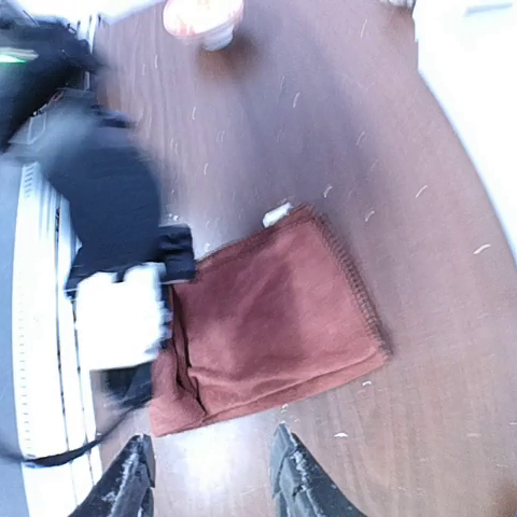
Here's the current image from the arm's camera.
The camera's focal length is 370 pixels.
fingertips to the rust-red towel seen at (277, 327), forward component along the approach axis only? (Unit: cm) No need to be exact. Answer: 20 cm.
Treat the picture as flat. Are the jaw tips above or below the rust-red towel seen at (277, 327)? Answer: Below.
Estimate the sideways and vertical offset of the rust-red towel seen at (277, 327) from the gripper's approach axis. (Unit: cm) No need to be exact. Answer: Right 6 cm / down 10 cm.
